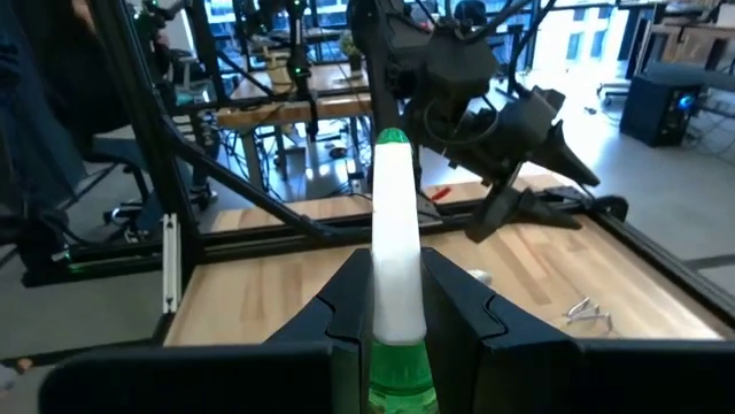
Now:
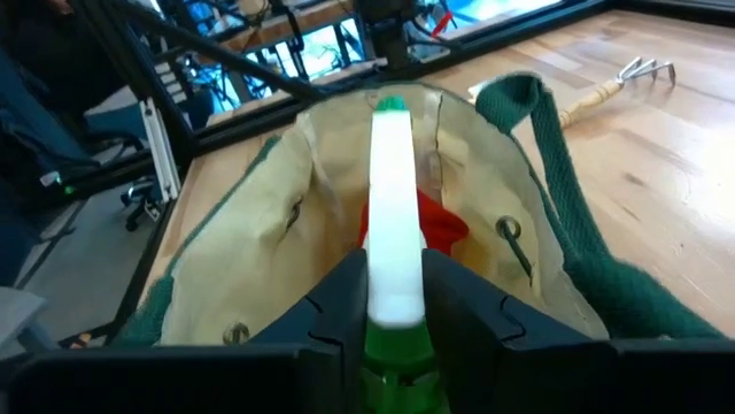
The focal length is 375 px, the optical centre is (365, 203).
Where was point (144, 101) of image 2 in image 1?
[168, 214]
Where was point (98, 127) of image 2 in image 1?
[103, 148]
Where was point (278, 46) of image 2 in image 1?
[296, 125]
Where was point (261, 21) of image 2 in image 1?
[284, 100]
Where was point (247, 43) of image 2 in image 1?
[267, 117]
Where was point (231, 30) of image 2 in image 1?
[255, 101]
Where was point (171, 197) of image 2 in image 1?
[170, 310]
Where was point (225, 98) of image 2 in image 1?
[233, 154]
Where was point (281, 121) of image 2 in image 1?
[284, 249]
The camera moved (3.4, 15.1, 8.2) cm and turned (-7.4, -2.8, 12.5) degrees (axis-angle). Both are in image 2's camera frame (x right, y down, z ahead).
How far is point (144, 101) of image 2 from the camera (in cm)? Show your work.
Same point in image 1: (168, 214)
Lens distortion: small
With the camera's turn undone = (168, 214) rotated by (7.4, 2.8, -12.5) degrees = (193, 206)
Shift in y = 206 - 101 = 105 px
Pixels from centre = 206 - 203 = 3 px
Depth = (focal length * move down - pixels from centre * move ahead) / shift = (375 * 15.1 - 3 * 8.2) / 105 = (5662.5 - 24.6) / 105 = 5637.9 / 105 = 53.7 cm
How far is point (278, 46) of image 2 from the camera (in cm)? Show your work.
Same point in image 1: (296, 125)
Lens distortion: small
With the camera's turn undone = (296, 125) rotated by (7.4, 2.8, -12.5) degrees = (292, 90)
Shift in y = 90 - 46 = 44 px
Pixels from centre = 90 - 203 = -113 px
Depth = (focal length * move down - pixels from centre * move ahead) / shift = (375 * 15.1 - (-113) * 8.2) / 44 = (5662.5 - (-926.6)) / 44 = 6589.1 / 44 = 149.8 cm
